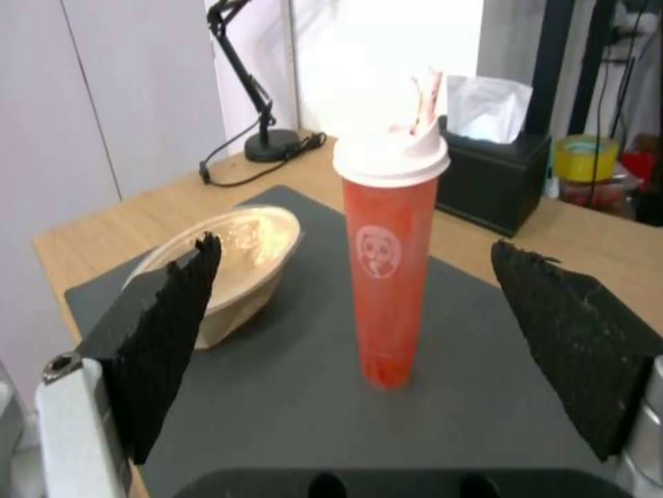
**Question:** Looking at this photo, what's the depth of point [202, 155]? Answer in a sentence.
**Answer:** I'd estimate 122.3 cm.

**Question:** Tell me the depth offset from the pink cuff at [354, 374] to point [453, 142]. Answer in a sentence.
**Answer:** I don't see any pink cuff in this image.

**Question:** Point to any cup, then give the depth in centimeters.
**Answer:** [391, 276], 27.3 cm

